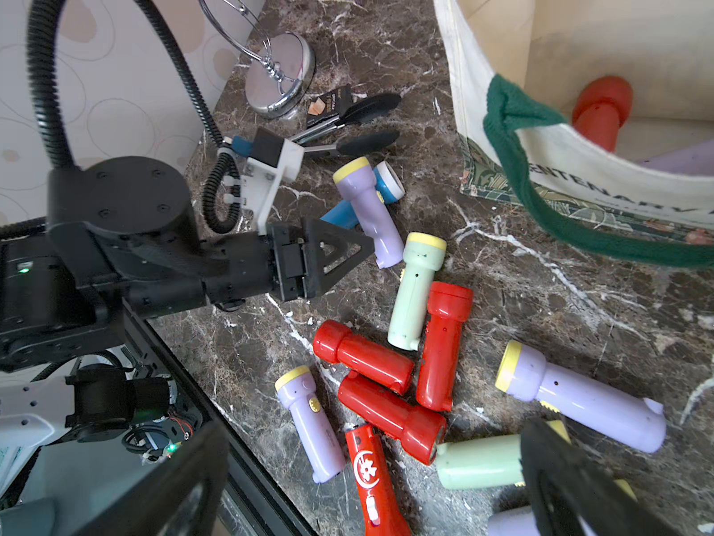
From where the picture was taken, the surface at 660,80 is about 253 millimeters away.
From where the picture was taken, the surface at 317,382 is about 402 millimeters away.
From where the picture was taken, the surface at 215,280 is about 248 millimeters away.
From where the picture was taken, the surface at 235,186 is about 268 millimeters away.
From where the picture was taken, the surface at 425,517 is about 312 millimeters away.
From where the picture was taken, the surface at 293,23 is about 571 millimeters away.
